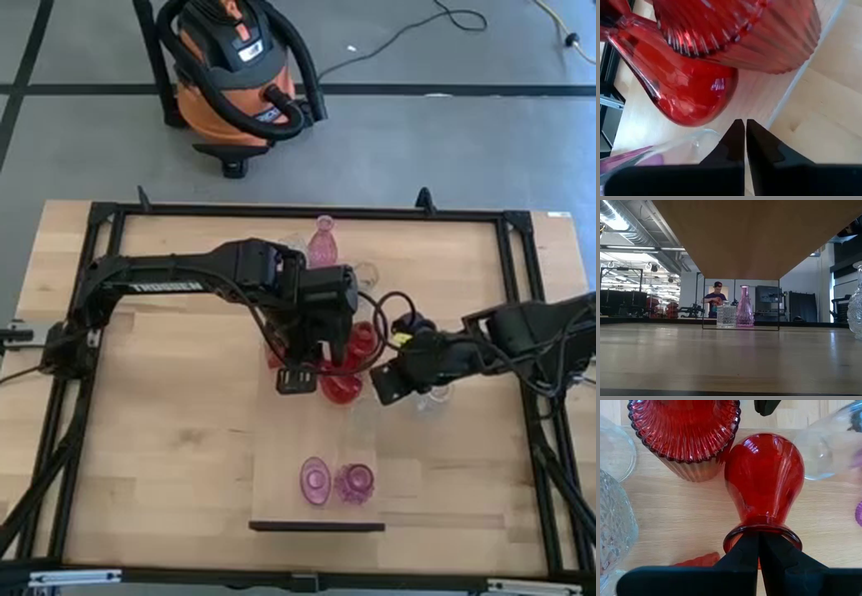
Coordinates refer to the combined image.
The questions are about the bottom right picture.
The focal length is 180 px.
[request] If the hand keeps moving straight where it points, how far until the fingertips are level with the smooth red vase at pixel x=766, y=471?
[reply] 1.1 centimetres.
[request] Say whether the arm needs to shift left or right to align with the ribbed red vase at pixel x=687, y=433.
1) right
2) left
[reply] 2
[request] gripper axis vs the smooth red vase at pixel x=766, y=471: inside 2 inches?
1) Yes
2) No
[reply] 1
